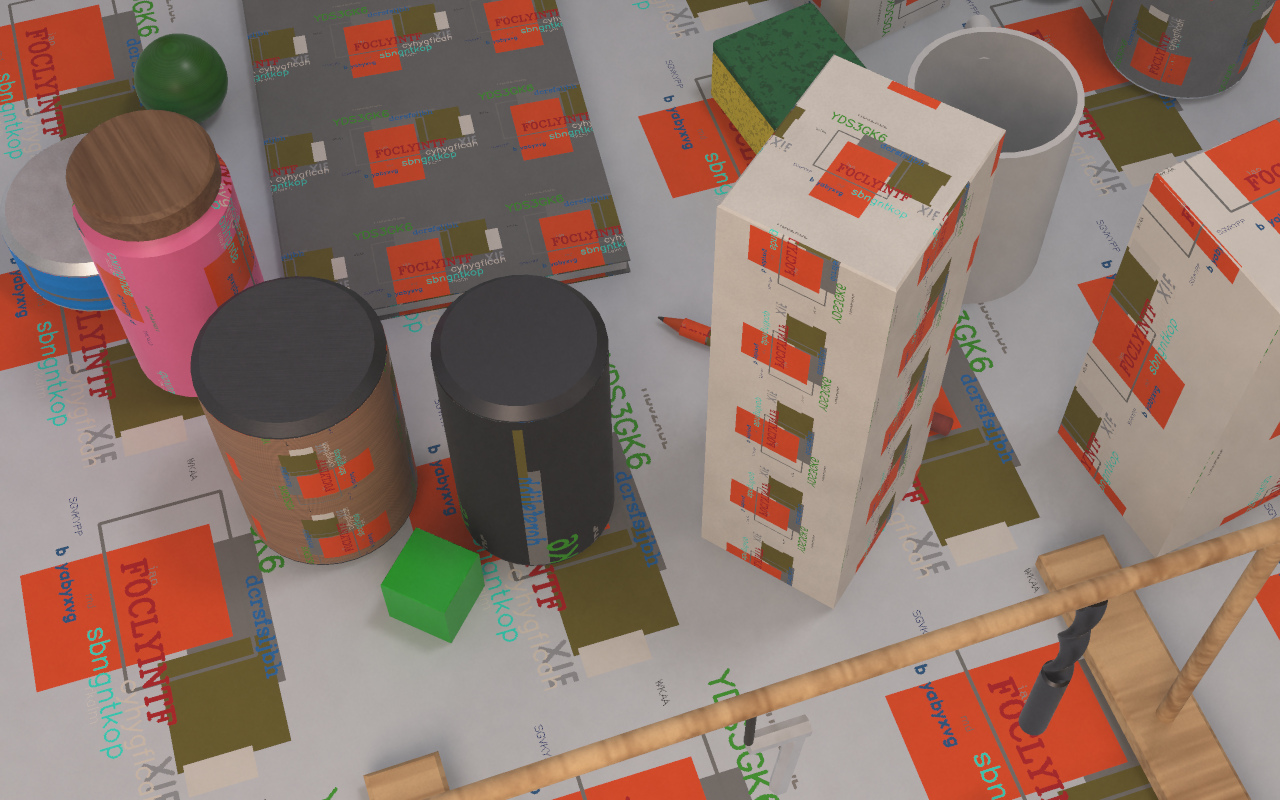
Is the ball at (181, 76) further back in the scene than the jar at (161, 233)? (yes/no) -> yes
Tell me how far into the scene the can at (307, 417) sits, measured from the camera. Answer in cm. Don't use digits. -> sixty-three centimetres
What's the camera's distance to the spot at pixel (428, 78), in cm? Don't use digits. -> eighty-six centimetres
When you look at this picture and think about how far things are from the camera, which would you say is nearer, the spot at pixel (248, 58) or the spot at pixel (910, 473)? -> the spot at pixel (910, 473)
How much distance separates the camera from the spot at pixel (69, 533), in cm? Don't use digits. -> seventy-three centimetres
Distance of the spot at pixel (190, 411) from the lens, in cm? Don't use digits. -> seventy-seven centimetres
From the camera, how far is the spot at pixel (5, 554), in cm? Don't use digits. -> seventy-three centimetres
